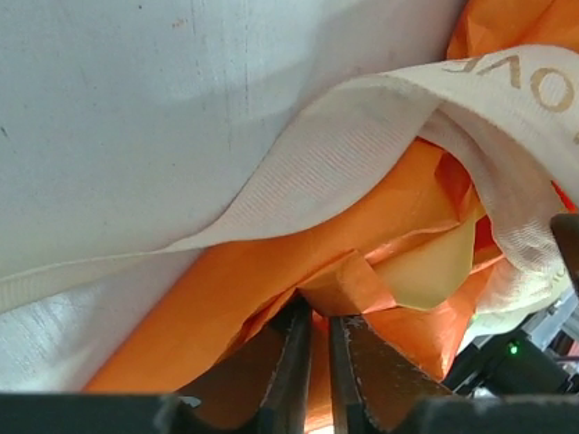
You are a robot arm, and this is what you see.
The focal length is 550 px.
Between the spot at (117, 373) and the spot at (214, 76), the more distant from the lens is the spot at (117, 373).
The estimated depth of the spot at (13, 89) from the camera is 3.1 inches.
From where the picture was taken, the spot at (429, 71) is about 4.3 inches away.
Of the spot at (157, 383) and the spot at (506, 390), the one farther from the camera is the spot at (506, 390).
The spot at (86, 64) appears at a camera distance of 3.3 inches.
